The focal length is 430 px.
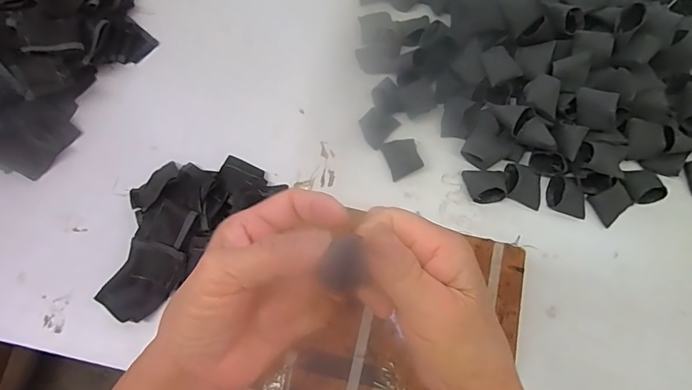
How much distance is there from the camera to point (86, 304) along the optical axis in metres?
0.400

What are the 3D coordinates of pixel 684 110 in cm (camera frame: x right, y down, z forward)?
(34.8, -8.7, 44.3)

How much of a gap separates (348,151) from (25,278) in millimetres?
341

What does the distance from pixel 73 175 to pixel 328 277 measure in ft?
1.237

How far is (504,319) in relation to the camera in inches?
15.51

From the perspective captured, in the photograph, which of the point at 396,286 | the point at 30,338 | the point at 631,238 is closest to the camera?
the point at 396,286

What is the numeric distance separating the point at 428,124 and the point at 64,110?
1.276 ft

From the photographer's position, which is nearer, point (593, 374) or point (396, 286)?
point (396, 286)

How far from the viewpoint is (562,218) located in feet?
1.434

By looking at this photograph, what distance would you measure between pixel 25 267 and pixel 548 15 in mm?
578

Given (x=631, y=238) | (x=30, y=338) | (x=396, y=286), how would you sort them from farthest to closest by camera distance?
(x=631, y=238) → (x=30, y=338) → (x=396, y=286)

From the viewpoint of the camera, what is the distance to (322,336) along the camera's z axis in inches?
15.18

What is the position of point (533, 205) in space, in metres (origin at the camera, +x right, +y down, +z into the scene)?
(0.192, 0.011, 0.441)

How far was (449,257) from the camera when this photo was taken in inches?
8.30

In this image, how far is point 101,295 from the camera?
40.2 centimetres

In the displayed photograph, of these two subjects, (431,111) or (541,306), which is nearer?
(541,306)

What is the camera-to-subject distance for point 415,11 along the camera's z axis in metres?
0.517

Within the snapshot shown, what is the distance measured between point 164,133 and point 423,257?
357mm

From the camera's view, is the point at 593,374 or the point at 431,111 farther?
the point at 431,111

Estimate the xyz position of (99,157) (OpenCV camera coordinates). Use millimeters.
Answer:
(-262, -40, 453)

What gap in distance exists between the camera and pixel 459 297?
0.203 metres

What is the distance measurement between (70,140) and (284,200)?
1.140ft

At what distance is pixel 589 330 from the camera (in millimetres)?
405
